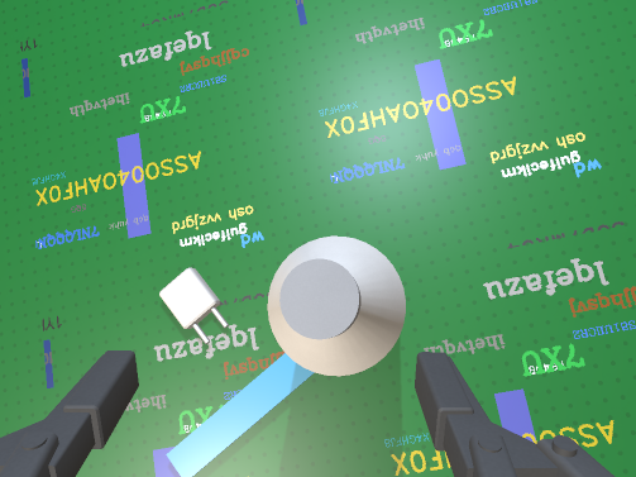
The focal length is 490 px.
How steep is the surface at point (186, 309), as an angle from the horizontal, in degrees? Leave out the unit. 0
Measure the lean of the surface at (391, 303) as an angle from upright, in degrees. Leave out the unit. 29
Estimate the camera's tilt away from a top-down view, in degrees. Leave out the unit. 13
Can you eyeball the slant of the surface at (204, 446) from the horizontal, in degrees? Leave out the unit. 0
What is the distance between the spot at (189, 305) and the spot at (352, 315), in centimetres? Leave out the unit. 22.7
